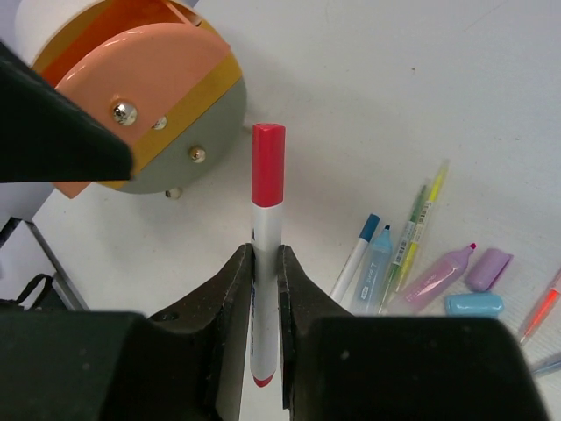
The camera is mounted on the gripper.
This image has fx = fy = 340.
distance camera to the spot at (205, 305) = 0.08 metres
the spot at (304, 154) observed depth = 0.45 metres
closer one (the spot at (436, 240), the spot at (96, 331)) = the spot at (96, 331)
the spot at (342, 403) z-depth = 0.03 metres
